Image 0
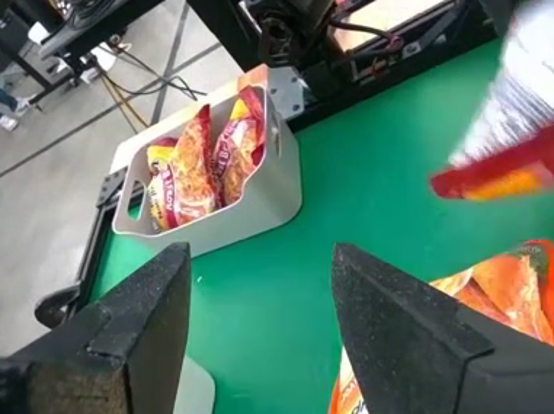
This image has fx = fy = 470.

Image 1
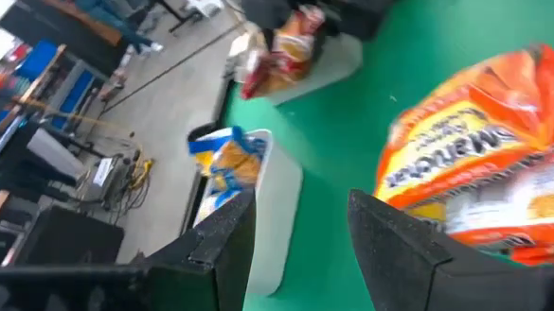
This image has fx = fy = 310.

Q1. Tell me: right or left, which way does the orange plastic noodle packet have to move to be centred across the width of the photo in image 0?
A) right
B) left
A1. A) right

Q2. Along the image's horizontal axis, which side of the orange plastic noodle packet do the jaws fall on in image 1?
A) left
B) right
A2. A) left

